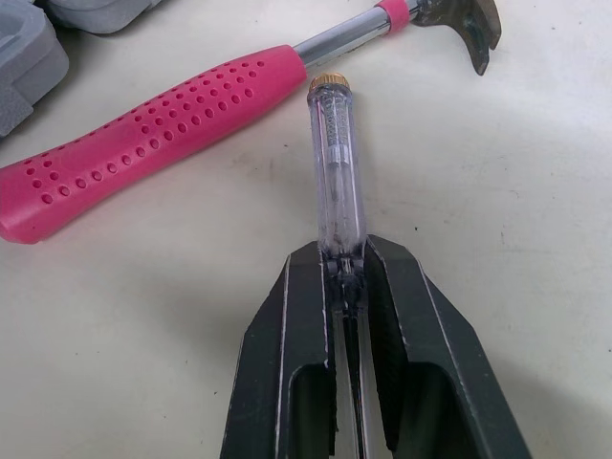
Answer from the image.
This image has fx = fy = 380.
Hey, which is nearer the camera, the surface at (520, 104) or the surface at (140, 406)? the surface at (140, 406)
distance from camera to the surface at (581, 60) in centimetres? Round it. about 12 cm
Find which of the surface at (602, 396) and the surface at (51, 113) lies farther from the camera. the surface at (51, 113)
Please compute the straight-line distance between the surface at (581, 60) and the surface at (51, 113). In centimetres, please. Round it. about 18 cm
